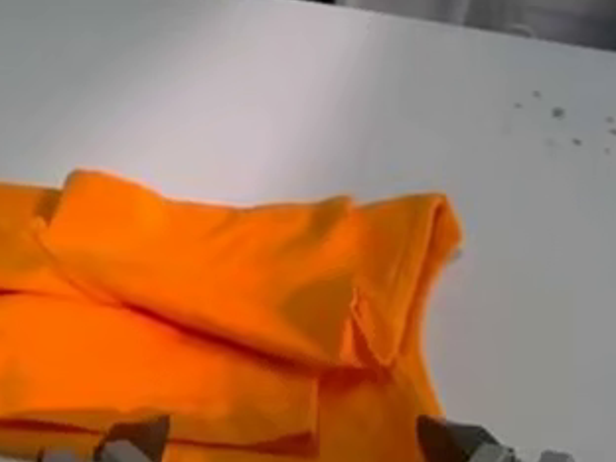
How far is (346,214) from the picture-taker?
1.137 feet

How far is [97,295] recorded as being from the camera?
11.66 inches

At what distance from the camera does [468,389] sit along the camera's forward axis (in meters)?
0.279

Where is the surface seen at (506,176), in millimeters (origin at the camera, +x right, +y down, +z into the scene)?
(126, -34, 425)

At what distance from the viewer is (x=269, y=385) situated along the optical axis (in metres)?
0.266

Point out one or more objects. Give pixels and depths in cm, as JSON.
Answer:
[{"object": "shirt", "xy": [119, 303], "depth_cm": 29.5}]

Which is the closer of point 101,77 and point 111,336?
point 111,336

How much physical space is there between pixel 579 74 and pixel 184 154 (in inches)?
14.06

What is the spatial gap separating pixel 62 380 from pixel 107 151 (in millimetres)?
183

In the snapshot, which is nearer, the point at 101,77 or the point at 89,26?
the point at 101,77

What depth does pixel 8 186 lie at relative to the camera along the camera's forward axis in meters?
0.349

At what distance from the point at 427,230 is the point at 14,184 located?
0.226 m

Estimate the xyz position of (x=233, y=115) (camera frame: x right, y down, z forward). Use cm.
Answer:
(-5.2, -7.9, 45.2)

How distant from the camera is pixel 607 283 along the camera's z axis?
34.8cm

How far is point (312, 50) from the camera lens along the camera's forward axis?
0.556 metres

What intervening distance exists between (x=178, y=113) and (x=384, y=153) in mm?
142

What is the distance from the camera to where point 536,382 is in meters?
0.287

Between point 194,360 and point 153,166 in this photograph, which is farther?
point 153,166
